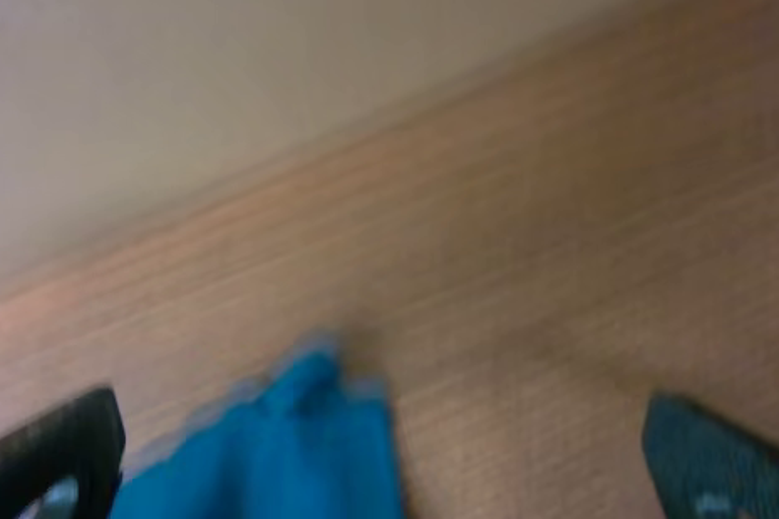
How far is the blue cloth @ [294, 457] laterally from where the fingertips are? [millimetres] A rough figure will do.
36 mm left.

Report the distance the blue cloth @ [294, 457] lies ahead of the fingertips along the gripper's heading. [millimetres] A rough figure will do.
Approx. 65 mm.

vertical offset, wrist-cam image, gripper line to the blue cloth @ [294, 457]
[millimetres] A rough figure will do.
85 mm down.

